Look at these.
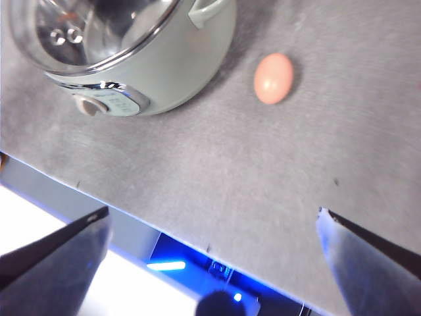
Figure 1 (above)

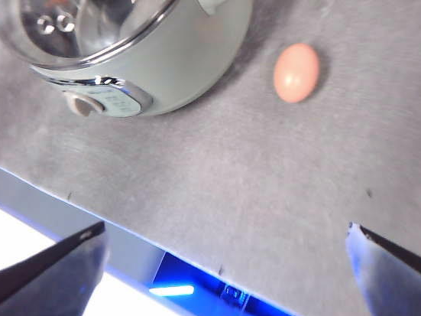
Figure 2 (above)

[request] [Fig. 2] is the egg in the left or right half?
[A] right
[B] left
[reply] A
